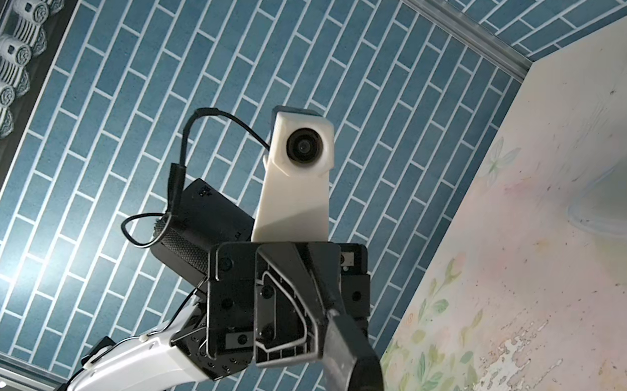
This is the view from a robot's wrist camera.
Checking pixel (67, 286) against pixel (582, 386), the one with less depth is pixel (582, 386).
The picture puts pixel (117, 236) at a depth of 759 millimeters.
The picture puts pixel (180, 111) at a depth of 739 millimeters.
The distance of pixel (67, 286) from pixel (509, 141) is about 927 millimeters.
